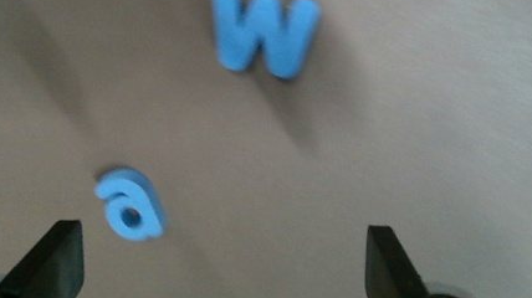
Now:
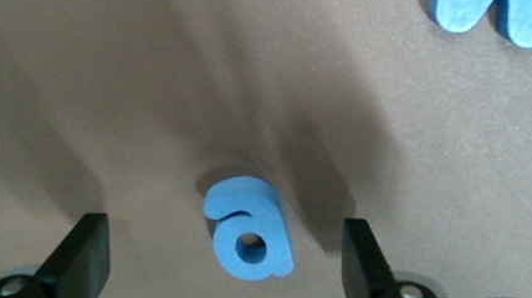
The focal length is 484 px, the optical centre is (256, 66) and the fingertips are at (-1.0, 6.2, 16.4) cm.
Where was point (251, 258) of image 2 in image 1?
[132, 224]
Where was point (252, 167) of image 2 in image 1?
[128, 162]
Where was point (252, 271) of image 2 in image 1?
[134, 233]
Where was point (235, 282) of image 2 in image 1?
[122, 240]
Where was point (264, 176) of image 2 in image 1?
[136, 168]
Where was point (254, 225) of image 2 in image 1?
[130, 202]
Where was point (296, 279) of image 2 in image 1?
[166, 240]
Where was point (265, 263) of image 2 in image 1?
[142, 228]
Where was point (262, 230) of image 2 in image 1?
[137, 205]
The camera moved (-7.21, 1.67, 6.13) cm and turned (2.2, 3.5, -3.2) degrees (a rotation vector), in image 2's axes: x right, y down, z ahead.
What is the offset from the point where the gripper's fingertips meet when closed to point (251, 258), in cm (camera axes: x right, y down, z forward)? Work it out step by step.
Same point in image 1: (132, 224)
Lens distortion: small
Corrected for the turn = (132, 224) rotated by (-2.2, -3.5, 3.2) degrees = (89, 240)
Parallax in x = 89 - 251 = -162 px
Pixels from centre = 89 - 256 = -167 px
Depth = (focal length * move right - pixels from centre * move ahead) / parallax = (484 * (-7.21) - (-167) * 6.13) / (-162) = (-3489.64 - (-1023.71)) / (-162) = -2465.93 / (-162) = 15.2 cm
Right of the camera = (x - centre x) * depth / focal length = (251 - 256) * 15.2 / 484 = -0.2 cm
Down from the camera = (y - centre y) * depth / focal length = (258 - 66) * 15.2 / 484 = 6.0 cm
From the fingertips = (right, down, depth) - fingertips = (-0.2, 6.0, 15.2) - (-1.0, 6.2, 16.4) = (0.8, -0.2, -1.2) cm
Is that point where the fingertips would close? yes
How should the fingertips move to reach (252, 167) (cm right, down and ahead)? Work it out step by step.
Same point in image 1: (128, 162)
Lens distortion: small
Corrected for the turn = (128, 162) rotated by (-2.2, -3.5, 3.2) degrees = (89, 175)
Parallax in x = 89 - 252 = -163 px
Pixels from centre = 89 - 256 = -167 px
Depth = (focal length * move right - pixels from centre * move ahead) / parallax = (484 * (-7.21) - (-167) * 6.13) / (-163) = (-3489.64 - (-1023.71)) / (-163) = -2465.93 / (-163) = 15.1 cm
Right of the camera = (x - centre x) * depth / focal length = (252 - 256) * 15.1 / 484 = -0.1 cm
Down from the camera = (y - centre y) * depth / focal length = (167 - 66) * 15.1 / 484 = 3.2 cm
From the fingertips = (right, down, depth) - fingertips = (-0.1, 3.2, 15.1) - (-1.0, 6.2, 16.4) = (0.9, -3.0, -1.3) cm
Is that point where the fingertips would close? no
